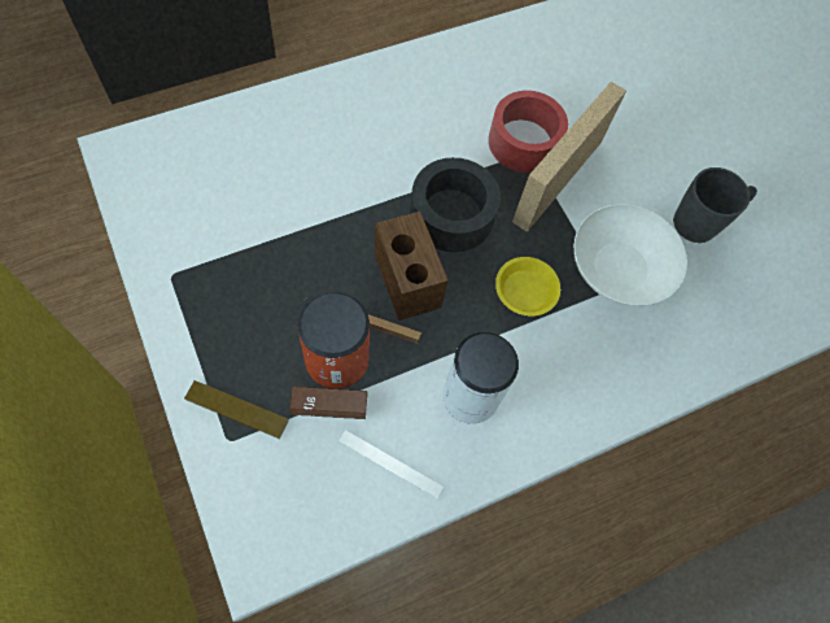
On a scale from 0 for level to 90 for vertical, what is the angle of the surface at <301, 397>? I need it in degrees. 0 degrees.
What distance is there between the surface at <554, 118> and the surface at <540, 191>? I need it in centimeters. 16.9cm.
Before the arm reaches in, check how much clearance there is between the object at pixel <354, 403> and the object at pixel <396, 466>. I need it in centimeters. 1.4cm.
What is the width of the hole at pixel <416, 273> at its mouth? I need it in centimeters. 2.6cm.
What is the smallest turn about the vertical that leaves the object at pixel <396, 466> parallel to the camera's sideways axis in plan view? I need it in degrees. 29 degrees.
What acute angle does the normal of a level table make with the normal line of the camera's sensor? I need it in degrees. 24 degrees.
